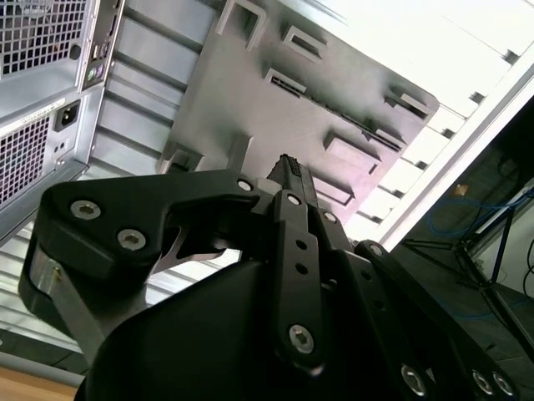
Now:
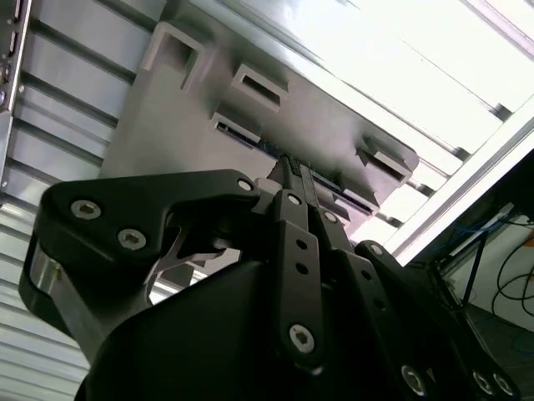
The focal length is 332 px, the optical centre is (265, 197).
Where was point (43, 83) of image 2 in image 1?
[129, 59]
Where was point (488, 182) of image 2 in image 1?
[502, 121]
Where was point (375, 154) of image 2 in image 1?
[402, 96]
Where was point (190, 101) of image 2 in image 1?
[247, 64]
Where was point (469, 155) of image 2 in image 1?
[483, 98]
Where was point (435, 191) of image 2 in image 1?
[454, 133]
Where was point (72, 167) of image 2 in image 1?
[147, 130]
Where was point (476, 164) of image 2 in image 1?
[488, 108]
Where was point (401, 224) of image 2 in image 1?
[426, 166]
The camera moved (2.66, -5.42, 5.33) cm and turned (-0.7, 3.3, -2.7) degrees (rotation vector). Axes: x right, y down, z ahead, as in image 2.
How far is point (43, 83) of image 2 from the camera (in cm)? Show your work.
Match in image 1: (129, 59)
Lens distortion: small
Without the rotation = (129, 59) rotated by (0.7, -3.3, 2.7) degrees = (112, 44)
Disparity in x = 112 - 43 = 69 px
Pixels from centre = 112 - 265 = -153 px
Depth = (focal length * move right - pixels from centre * move ahead) / disparity = (332 * 2.66 - (-153) * 5.33) / 69 = (883.12 - (-815.49)) / 69 = 1698.61 / 69 = 24.6 cm
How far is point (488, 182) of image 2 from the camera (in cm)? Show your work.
Match in image 1: (502, 121)
Lens distortion: small
Without the rotation = (502, 121) rotated by (0.7, -3.3, 2.7) degrees = (478, 130)
Disparity in y = 130 - 182 = -52 px
Pixels from centre = 130 - 197 = -67 px
Depth = (focal length * move down - pixels from centre * move ahead) / disparity = (332 * (-5.42) - (-67) * 5.33) / (-52) = (-1799.44 - (-357.11)) / (-52) = -1442.33 / (-52) = 27.7 cm
